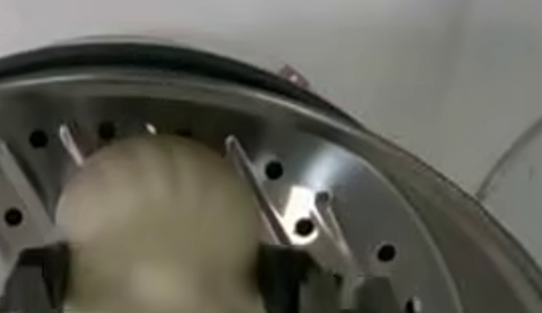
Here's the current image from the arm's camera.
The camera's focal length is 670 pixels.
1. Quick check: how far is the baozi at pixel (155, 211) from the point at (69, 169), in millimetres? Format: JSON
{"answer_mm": 38}
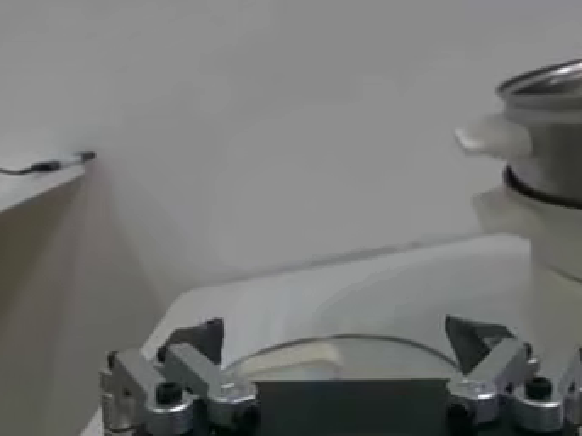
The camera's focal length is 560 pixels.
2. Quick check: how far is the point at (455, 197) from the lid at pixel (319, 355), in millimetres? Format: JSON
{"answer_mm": 324}
